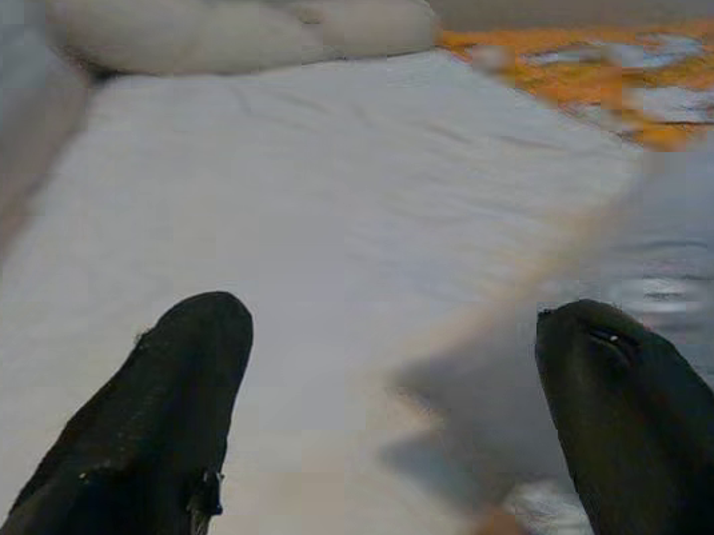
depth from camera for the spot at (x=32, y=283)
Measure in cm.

44.4 cm

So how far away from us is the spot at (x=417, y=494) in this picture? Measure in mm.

281 mm

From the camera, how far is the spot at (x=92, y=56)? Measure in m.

0.895 m

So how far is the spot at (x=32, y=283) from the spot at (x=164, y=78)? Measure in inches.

23.3 in

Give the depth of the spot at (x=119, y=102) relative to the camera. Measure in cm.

83.9 cm

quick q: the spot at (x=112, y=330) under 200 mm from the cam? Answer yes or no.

no

